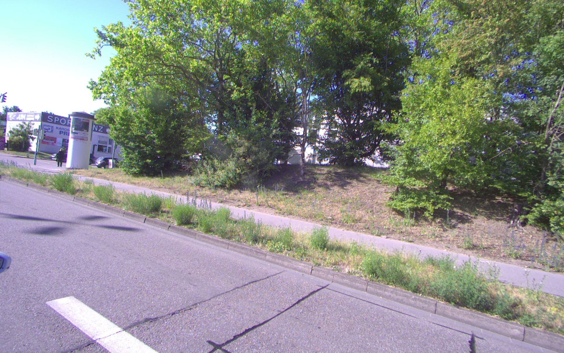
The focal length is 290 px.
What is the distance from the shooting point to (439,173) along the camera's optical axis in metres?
9.14

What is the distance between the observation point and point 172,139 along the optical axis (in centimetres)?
1703

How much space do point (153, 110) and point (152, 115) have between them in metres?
0.27

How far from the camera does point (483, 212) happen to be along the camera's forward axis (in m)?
9.58

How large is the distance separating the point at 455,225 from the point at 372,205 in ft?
9.04

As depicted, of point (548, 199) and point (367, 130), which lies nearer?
point (548, 199)

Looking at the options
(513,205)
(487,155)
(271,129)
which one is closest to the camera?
(487,155)

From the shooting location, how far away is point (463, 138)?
898cm

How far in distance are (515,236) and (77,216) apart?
1118 centimetres

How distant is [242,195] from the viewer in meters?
13.1

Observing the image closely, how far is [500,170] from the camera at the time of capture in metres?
9.50

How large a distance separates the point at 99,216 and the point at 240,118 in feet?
28.7

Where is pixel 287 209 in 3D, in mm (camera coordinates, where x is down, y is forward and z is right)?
(885, 10798, 154)

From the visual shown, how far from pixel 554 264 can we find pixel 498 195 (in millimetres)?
4198

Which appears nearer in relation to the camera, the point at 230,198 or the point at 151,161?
the point at 230,198

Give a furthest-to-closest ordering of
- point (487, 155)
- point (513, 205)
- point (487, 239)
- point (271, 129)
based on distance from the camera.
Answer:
1. point (271, 129)
2. point (513, 205)
3. point (487, 155)
4. point (487, 239)

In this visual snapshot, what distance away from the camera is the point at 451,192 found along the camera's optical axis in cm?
1096

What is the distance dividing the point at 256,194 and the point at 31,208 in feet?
22.6

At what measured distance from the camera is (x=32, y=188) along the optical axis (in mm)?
11708

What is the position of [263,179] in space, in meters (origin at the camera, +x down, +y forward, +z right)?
(-0.22, 14.28, -1.00)

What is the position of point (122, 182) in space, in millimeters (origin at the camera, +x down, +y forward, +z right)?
(-89, 15992, -8895)

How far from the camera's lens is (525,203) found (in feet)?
28.6

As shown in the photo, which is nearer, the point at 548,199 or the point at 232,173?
the point at 548,199
